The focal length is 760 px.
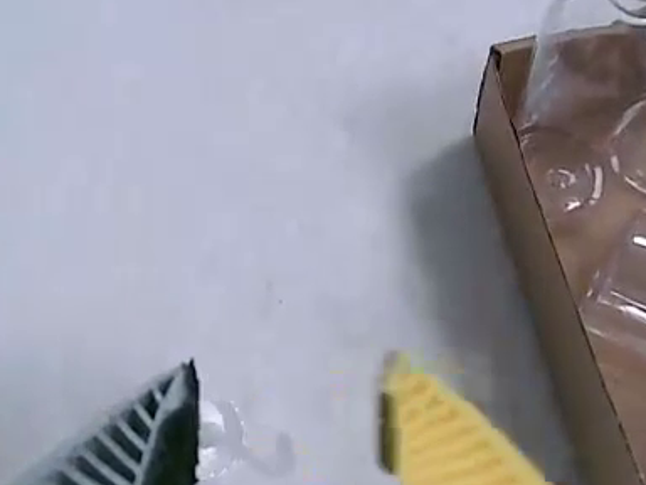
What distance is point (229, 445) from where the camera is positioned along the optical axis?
0.842 feet

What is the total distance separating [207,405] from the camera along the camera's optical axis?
0.862ft

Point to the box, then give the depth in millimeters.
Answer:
[550,288], 247 millimeters

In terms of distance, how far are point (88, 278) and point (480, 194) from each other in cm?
15.3

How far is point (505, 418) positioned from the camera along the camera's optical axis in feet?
0.851

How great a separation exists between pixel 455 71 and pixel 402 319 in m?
0.110

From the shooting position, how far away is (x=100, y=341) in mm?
273

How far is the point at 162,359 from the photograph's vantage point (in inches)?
10.62

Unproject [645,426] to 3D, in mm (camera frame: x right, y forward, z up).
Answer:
(103, 257, -59)

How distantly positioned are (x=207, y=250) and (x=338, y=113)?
0.259 feet

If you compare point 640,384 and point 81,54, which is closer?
point 640,384

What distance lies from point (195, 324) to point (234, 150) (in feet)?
0.246

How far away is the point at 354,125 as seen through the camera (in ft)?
1.016

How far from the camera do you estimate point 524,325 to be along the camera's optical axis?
272mm

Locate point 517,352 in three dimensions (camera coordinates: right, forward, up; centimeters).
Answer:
(6.6, 26.8, -3.8)

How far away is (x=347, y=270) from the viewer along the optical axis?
0.928 ft
